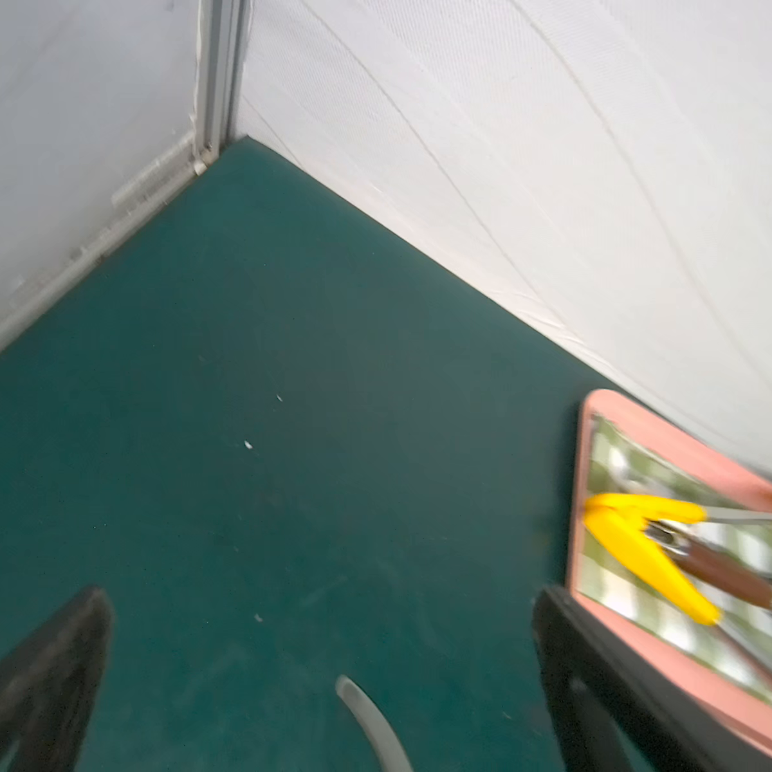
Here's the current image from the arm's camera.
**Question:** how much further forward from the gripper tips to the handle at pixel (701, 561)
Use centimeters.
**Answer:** ~16.1cm

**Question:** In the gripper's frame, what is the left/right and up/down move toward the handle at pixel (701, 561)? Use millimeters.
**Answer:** right 277mm and down 166mm

